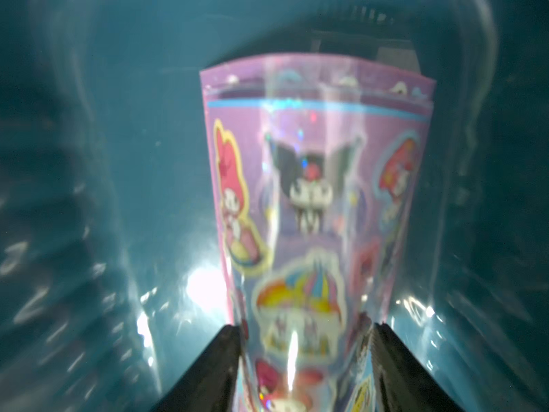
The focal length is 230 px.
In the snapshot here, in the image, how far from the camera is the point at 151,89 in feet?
0.272

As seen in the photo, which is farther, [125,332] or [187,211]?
[125,332]

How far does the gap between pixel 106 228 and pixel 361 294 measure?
103 millimetres

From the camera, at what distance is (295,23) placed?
7.3 centimetres

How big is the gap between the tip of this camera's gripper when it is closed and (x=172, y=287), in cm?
6.2

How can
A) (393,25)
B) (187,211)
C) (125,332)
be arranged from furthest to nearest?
(125,332) > (187,211) > (393,25)

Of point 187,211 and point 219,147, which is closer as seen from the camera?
point 219,147

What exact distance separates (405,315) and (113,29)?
158 millimetres

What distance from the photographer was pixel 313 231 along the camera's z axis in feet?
0.235

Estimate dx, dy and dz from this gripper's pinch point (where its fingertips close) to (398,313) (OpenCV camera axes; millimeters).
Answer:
(51, 1, 16)

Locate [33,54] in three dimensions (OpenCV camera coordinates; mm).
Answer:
(-69, -41, 75)

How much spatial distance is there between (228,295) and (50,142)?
0.079 m

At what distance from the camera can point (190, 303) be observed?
11.4 cm

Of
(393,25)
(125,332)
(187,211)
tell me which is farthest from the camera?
(125,332)

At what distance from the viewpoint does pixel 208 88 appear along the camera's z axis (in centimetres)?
7.7

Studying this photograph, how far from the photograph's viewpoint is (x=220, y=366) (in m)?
0.080

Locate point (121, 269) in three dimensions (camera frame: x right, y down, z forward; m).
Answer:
(-0.066, 0.026, 0.109)

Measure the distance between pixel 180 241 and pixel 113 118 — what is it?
0.157 ft

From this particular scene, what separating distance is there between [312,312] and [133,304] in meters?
0.088

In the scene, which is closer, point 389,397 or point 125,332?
point 389,397

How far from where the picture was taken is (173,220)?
0.101m

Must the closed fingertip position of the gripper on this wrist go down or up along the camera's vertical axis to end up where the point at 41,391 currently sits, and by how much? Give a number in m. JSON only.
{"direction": "down", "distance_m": 0.019}

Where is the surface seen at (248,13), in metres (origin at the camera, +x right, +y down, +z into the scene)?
(-0.008, -0.056, 0.073)

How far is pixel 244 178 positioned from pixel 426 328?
0.115m

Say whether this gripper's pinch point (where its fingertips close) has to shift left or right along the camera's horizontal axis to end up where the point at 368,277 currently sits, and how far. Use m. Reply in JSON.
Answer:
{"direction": "right", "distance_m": 0.022}

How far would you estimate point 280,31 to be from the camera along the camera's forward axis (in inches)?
2.92

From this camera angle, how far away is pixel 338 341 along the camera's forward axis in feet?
0.253
